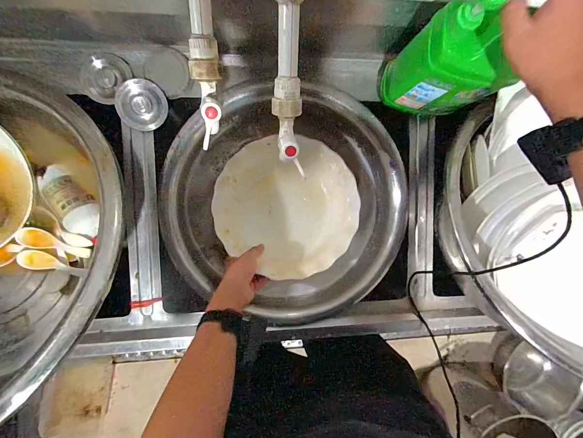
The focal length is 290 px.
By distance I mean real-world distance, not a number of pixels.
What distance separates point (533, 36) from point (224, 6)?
0.435 m

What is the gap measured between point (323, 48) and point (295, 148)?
0.937ft

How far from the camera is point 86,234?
0.534 m

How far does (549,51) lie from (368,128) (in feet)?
0.966

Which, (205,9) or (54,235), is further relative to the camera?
(54,235)

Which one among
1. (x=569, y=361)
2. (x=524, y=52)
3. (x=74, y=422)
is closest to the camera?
(x=524, y=52)

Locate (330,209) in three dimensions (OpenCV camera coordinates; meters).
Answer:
(0.083, -0.020, 0.616)

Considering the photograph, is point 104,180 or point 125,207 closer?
point 104,180

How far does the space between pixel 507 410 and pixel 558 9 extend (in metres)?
1.569

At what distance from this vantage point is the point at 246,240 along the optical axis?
1.939 feet

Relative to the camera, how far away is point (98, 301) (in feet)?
1.258

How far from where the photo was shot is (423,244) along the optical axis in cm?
61.4

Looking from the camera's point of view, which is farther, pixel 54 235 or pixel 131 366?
pixel 131 366

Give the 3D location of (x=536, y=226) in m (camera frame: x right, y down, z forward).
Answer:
(0.374, 0.012, 0.446)

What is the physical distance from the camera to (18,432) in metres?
1.122

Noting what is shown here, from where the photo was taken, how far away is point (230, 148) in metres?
0.594

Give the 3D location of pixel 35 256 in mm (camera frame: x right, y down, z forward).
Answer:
(-471, 69, 537)

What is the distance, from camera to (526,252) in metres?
0.458

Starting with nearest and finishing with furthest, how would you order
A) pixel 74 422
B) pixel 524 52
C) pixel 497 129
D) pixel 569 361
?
pixel 524 52 < pixel 569 361 < pixel 497 129 < pixel 74 422

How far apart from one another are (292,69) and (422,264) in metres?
0.468

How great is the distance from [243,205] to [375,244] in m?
0.295

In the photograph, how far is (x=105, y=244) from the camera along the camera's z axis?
0.405 metres

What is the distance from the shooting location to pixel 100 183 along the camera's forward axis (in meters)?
0.439
